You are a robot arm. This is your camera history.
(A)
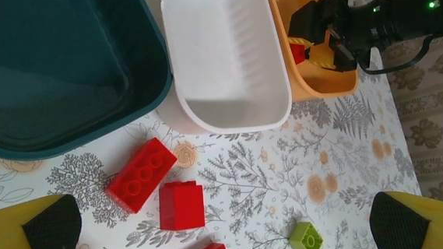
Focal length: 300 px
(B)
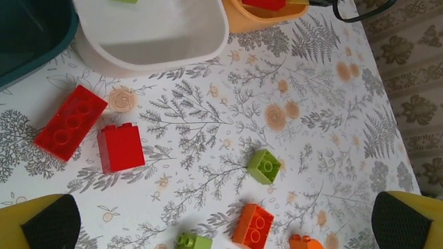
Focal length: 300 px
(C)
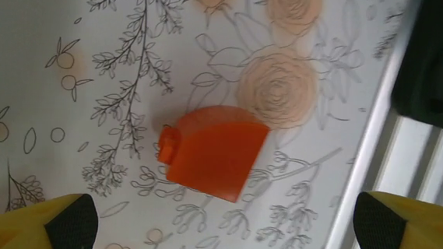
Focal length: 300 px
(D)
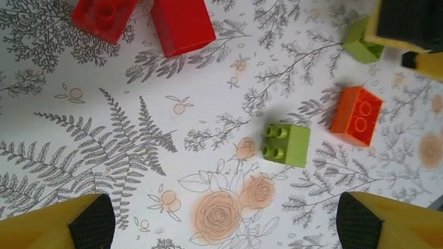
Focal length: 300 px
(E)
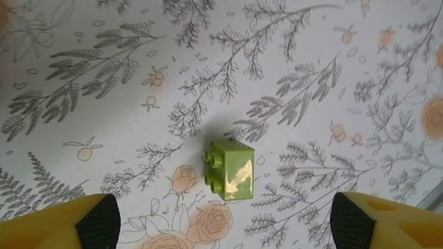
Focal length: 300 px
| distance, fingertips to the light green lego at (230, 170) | 0.088 meters |
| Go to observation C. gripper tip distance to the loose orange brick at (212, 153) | 0.020 meters |
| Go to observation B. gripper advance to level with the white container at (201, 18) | 0.300 meters |
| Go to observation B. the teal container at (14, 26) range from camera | 0.279 meters |
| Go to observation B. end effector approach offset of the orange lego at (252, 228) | 0.177 meters |
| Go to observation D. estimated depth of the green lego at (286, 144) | 0.232 meters |
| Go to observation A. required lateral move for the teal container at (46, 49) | Left |
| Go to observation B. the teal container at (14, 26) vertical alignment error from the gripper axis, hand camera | 0.009 meters up |
